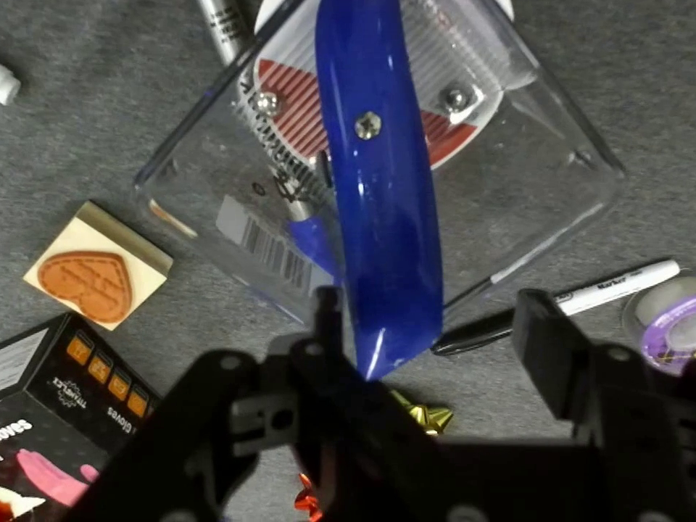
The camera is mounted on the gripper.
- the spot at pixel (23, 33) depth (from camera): 21.2 centimetres.
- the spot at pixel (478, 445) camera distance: 9.5 centimetres.
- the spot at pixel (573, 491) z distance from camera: 8.5 centimetres.
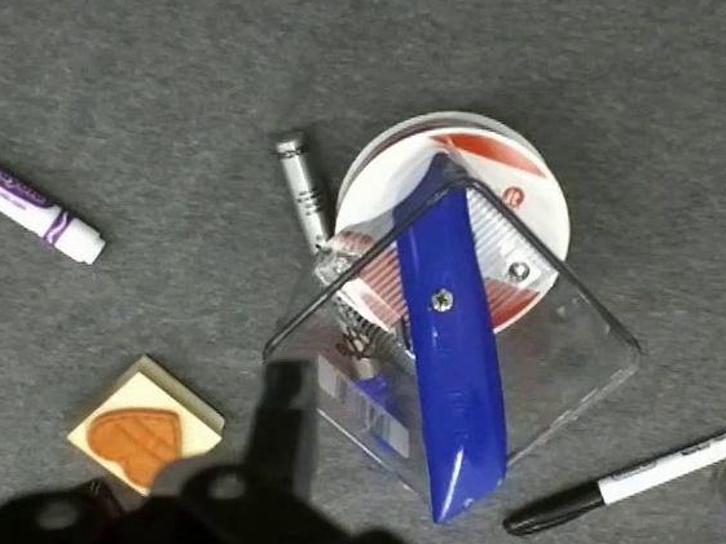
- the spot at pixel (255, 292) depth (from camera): 43.6 centimetres.
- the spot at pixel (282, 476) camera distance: 12.3 centimetres.
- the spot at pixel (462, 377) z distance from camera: 35.2 centimetres.
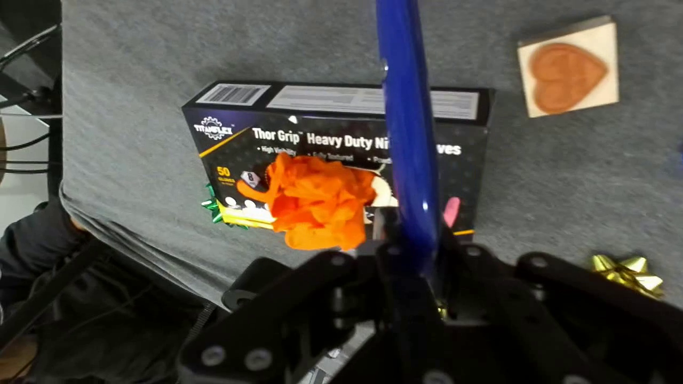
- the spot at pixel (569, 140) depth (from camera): 29.8 centimetres.
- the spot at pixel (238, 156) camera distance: 34.4 centimetres.
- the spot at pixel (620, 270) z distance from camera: 34.4 centimetres.
